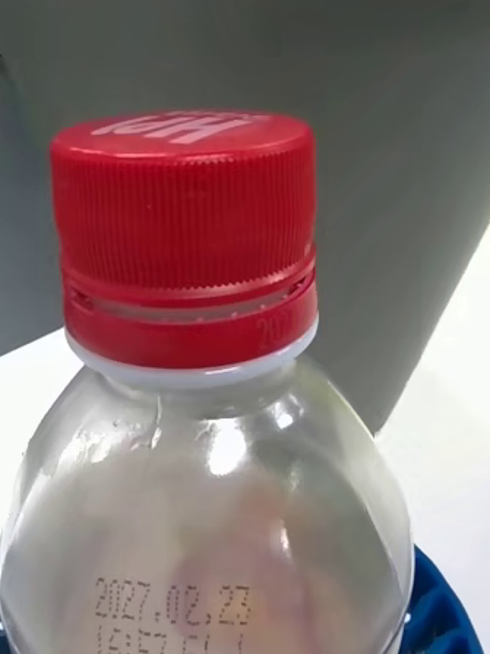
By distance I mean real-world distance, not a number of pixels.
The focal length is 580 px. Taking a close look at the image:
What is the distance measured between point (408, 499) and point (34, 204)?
5.924 ft

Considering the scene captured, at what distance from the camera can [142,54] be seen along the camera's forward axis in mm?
132

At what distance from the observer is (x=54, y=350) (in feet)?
1.143

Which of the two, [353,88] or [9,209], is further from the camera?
[9,209]

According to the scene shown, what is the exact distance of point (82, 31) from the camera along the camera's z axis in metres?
0.134

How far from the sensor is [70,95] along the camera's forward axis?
0.503ft

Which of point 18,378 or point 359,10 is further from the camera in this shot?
point 18,378

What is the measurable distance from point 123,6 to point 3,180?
6.635ft

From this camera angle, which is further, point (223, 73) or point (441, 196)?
point (441, 196)

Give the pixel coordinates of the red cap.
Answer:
(185, 228)

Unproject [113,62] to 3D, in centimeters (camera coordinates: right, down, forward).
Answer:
(-3.2, -6.3, 13.7)

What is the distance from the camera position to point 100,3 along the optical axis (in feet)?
0.408

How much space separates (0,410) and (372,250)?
0.775 ft

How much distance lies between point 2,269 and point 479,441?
1578mm

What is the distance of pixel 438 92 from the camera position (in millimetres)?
139

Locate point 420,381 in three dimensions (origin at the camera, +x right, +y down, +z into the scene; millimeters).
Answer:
(99, 31, 332)

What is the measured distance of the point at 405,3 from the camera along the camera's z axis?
11.8cm

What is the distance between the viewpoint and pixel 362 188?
0.159 meters
